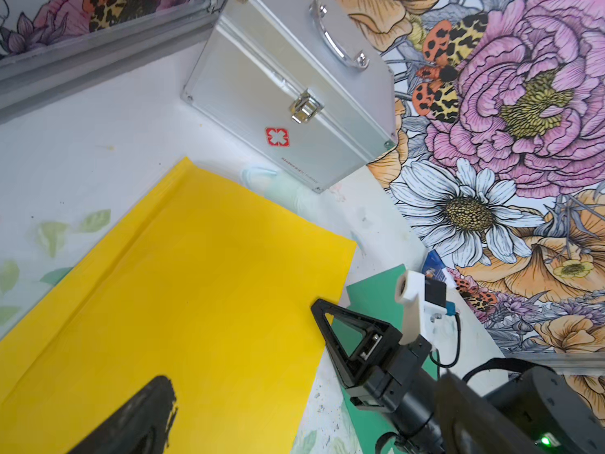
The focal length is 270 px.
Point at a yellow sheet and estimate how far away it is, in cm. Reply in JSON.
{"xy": [187, 298], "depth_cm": 26.8}
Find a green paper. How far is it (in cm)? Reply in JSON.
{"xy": [371, 294], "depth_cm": 50.0}
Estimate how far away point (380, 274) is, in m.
0.539
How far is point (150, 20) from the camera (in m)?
0.389
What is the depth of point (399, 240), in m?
0.626
